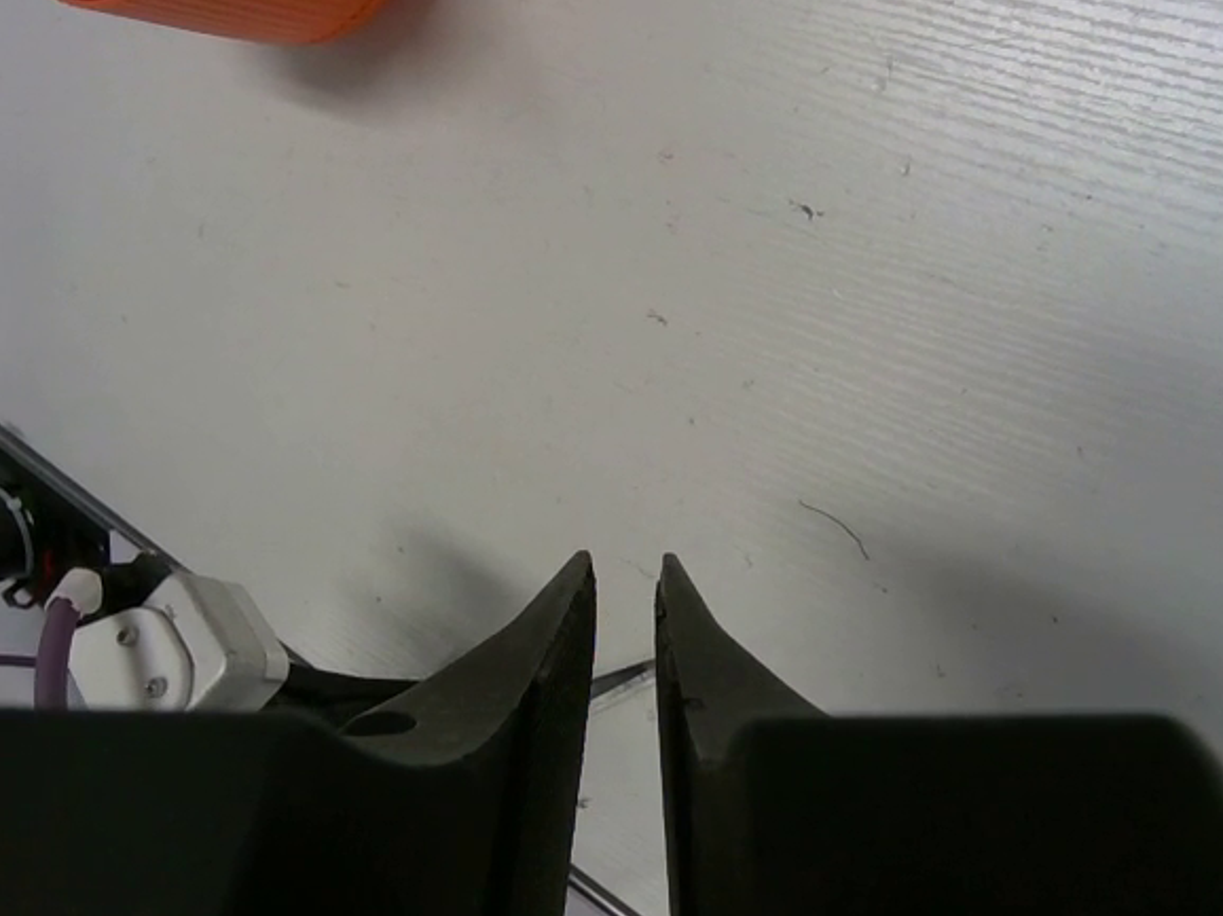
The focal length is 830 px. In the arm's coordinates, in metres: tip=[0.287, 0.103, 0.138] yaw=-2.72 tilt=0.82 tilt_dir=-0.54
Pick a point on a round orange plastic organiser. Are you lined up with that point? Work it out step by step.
Round orange plastic organiser: pixel (295, 1)
Spot straight below the gripper: (860, 445)
Gap right in the image ~ -0.176 m
Gap up in the image ~ 0.137 m
Image right, in the arm's axes = (cos(yaw), sin(yaw)) = (cos(-2.72), sin(-2.72)) = (-0.912, -0.409)
Image up, in the arm's axes = (-sin(yaw), cos(yaw)) = (0.409, -0.912)
Move = gap right * image right + gap up * image up = -0.176 * (-0.912, -0.409) + 0.137 * (0.409, -0.912) = (0.217, -0.053) m
New position = tip + move = (0.287, 0.103) + (0.217, -0.053) = (0.504, 0.050) m
Distance to move = sqrt(0.217**2 + (-0.053)**2) = 0.223 m
Lined up (within 0.02 m)? 0.223 >= 0.02, so no
